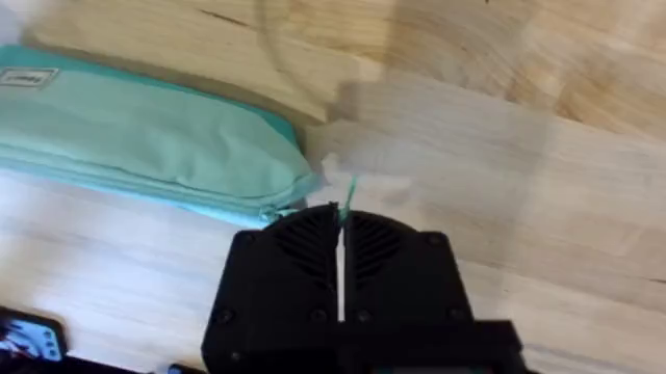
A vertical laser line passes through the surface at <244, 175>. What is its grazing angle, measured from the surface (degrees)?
40
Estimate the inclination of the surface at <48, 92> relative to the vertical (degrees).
19
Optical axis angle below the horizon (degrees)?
56
